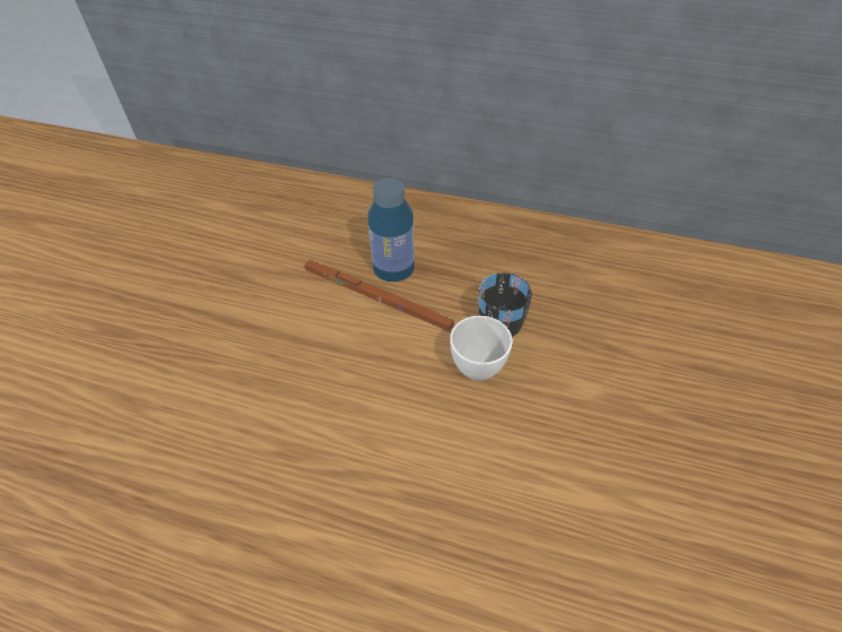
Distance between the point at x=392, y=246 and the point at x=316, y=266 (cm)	10 centimetres
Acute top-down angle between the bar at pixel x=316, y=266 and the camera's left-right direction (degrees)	30°
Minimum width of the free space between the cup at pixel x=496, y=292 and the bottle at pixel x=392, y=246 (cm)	9 centimetres
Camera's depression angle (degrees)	49°
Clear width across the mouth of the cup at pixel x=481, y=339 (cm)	5 centimetres
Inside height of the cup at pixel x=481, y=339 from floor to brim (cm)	4 centimetres
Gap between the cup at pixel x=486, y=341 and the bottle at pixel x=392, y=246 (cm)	11 centimetres
